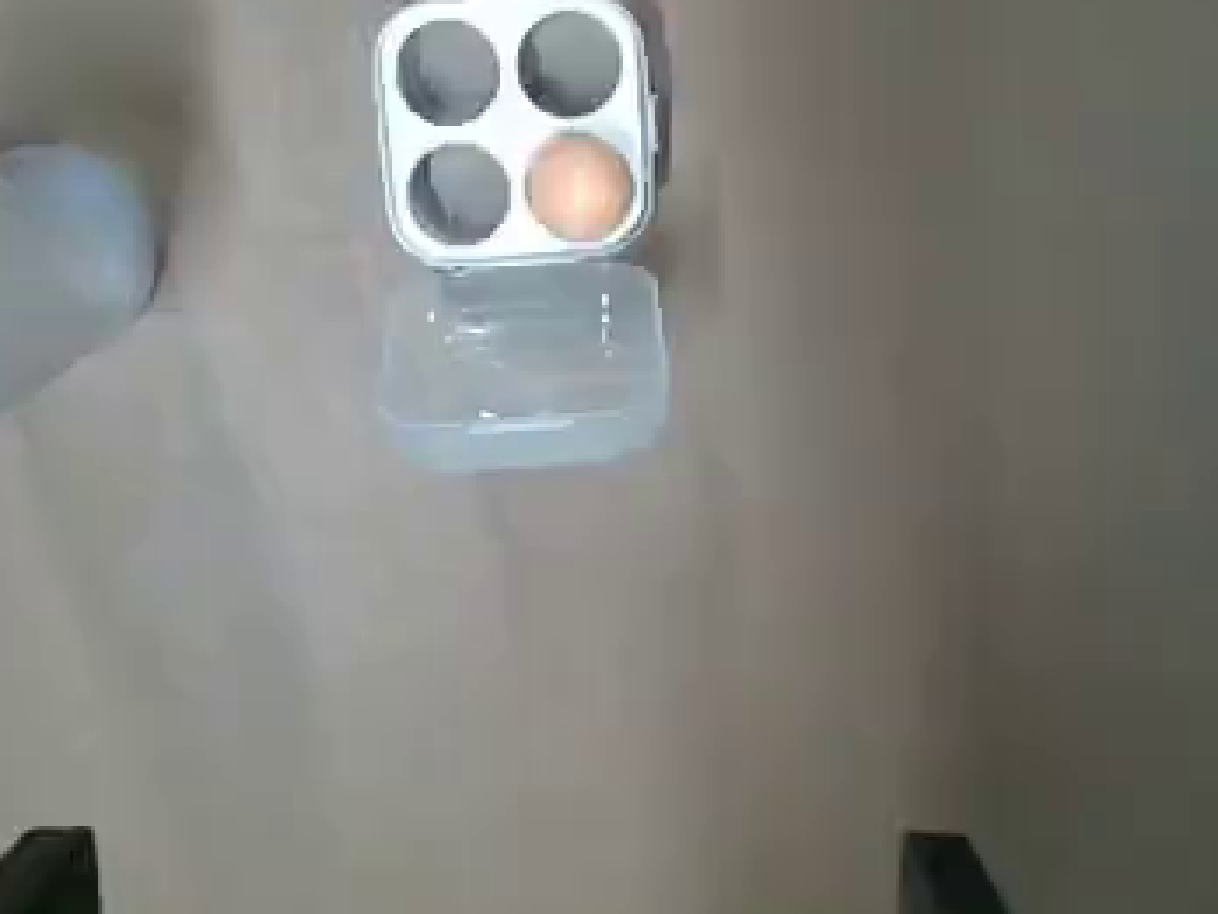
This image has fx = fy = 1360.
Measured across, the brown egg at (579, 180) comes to 0.04 m.
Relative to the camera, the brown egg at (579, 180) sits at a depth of 0.51 m.
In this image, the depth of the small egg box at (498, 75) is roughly 0.52 m.
